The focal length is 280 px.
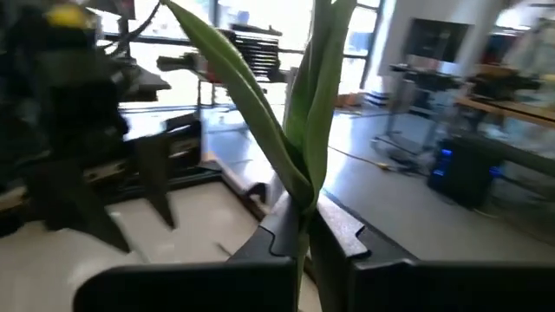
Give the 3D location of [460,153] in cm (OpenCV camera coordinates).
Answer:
(159.1, -2.0, 250.5)

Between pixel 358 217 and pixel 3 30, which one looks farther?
pixel 358 217

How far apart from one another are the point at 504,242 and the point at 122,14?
272.3 centimetres

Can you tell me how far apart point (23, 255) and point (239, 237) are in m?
0.338

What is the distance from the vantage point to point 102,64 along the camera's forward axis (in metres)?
0.208

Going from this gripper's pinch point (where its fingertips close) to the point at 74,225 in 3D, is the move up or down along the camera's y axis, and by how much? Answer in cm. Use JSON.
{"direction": "down", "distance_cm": 3.2}

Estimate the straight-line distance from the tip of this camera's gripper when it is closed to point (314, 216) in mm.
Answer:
22

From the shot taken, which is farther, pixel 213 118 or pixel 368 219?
pixel 213 118

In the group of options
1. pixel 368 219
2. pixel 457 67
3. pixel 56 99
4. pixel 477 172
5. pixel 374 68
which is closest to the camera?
pixel 56 99

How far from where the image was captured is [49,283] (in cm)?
39.8

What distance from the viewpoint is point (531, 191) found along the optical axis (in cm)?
258.9

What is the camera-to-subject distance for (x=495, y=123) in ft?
9.488

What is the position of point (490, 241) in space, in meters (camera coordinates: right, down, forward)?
(1.538, 0.634, 2.071)

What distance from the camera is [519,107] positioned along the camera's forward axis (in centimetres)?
243.6

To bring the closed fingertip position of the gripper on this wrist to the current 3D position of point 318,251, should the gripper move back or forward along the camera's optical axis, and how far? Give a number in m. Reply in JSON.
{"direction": "back", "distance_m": 0.025}

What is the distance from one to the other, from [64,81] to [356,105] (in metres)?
5.415

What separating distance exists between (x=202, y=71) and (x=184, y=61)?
0.283 meters

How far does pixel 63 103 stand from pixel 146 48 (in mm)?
3700

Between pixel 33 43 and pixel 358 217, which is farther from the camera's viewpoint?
pixel 358 217

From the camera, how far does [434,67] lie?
2.870 metres

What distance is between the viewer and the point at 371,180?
2.758 metres

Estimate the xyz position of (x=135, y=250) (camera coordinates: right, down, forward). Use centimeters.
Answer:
(-25.0, 15.9, 47.5)

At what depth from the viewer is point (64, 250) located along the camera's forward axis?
455 millimetres

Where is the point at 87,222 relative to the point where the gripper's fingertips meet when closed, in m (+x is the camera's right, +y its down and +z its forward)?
(-0.143, 0.026, 0.080)

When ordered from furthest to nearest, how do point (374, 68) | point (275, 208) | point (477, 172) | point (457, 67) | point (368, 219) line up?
1. point (374, 68)
2. point (457, 67)
3. point (477, 172)
4. point (368, 219)
5. point (275, 208)

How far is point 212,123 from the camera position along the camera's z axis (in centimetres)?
364.5

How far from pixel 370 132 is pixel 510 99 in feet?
5.485
